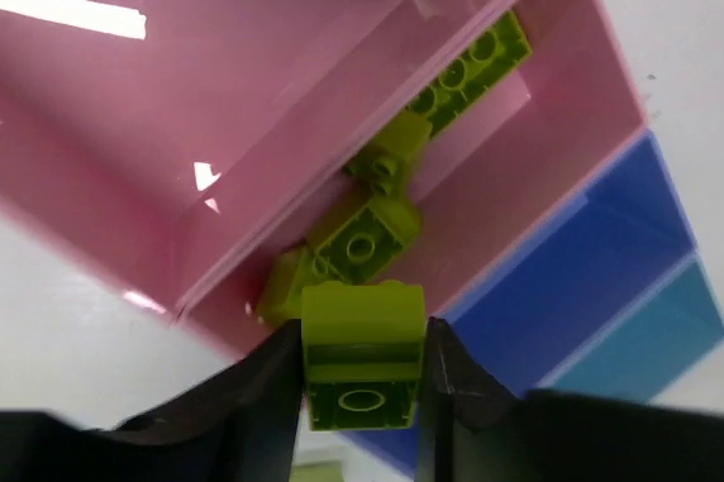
(1) How far forward along the approach axis does the end pink bin at column 151, row 122 sit relative to the gripper's fingertips? No need to be exact.
Solution: 3 inches
(2) from the fingertips, is the lime brick at column 362, row 380 under 2 inches away
(Y/N)
Solution: Y
